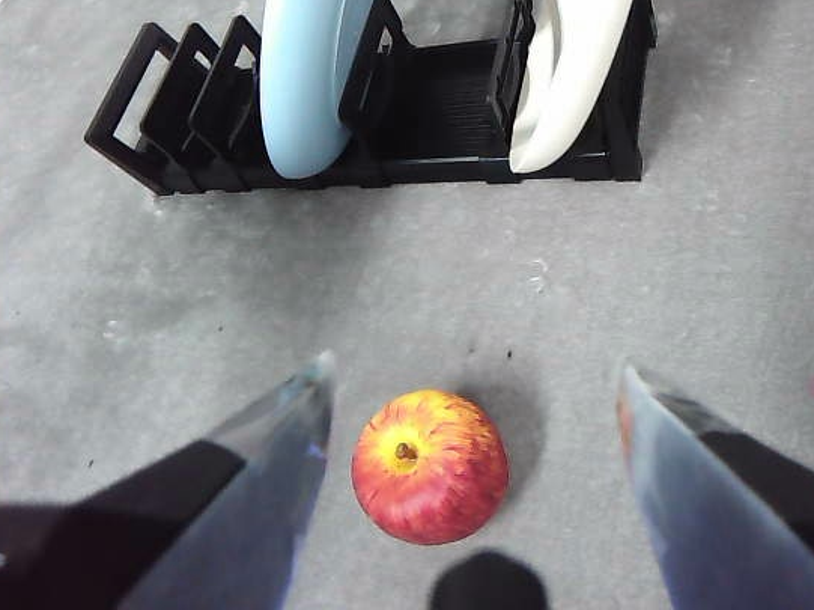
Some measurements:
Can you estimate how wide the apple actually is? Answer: about 7.2 cm
